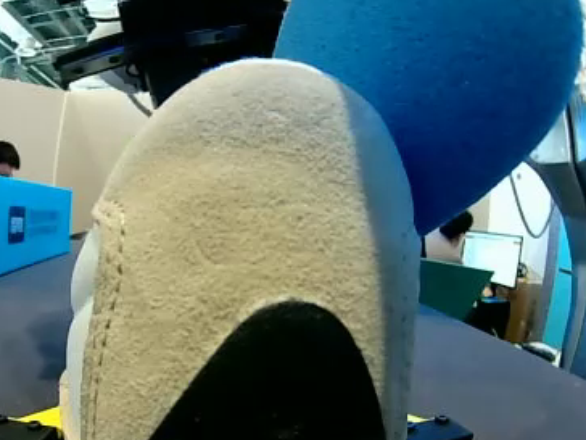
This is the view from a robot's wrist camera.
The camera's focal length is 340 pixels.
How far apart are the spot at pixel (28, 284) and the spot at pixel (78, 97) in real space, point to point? around 2.74 m
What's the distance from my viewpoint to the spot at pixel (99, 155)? around 2.36 m
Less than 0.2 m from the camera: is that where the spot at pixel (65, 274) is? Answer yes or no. no
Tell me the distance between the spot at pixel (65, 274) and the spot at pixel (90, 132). around 2.47 m
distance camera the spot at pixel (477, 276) around 0.92 m
